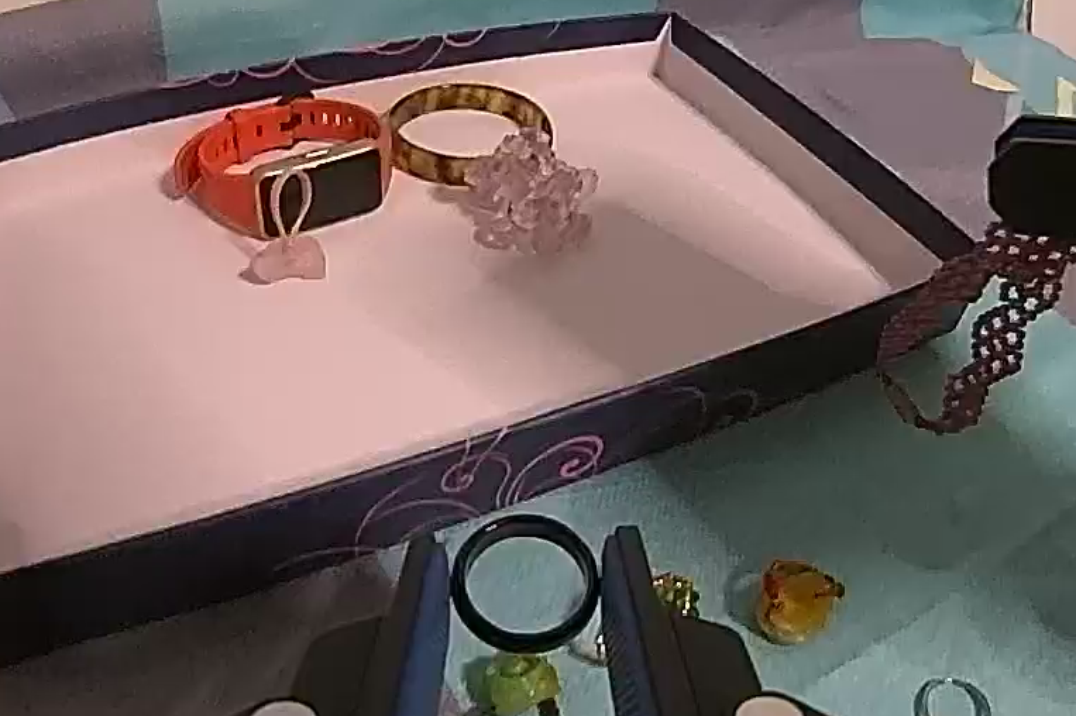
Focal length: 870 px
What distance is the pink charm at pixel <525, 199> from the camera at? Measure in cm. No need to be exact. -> About 27 cm.
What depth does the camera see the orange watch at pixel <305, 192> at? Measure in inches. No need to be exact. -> About 10 in.
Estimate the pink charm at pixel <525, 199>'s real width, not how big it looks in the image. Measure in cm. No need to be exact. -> About 4 cm.
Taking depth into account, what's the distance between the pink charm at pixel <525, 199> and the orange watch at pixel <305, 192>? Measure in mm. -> About 69 mm.
